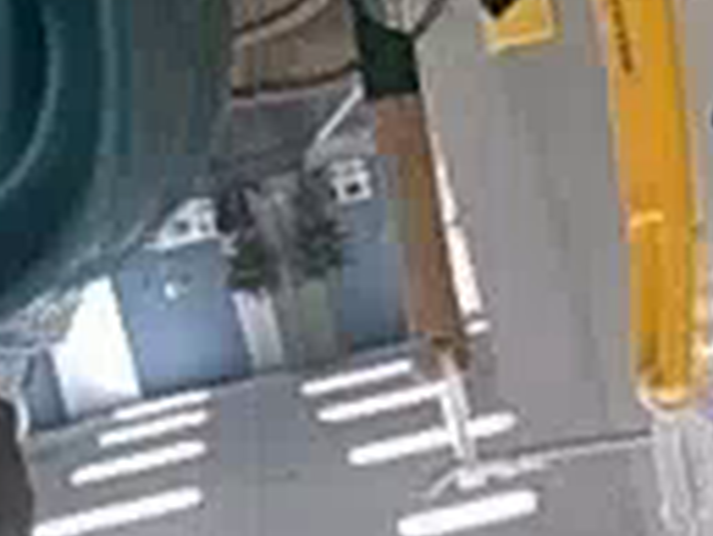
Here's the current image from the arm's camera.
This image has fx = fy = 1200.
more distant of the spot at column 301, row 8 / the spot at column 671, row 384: The spot at column 301, row 8.
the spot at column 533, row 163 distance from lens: 8 feet.
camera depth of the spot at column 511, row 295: 9 feet.
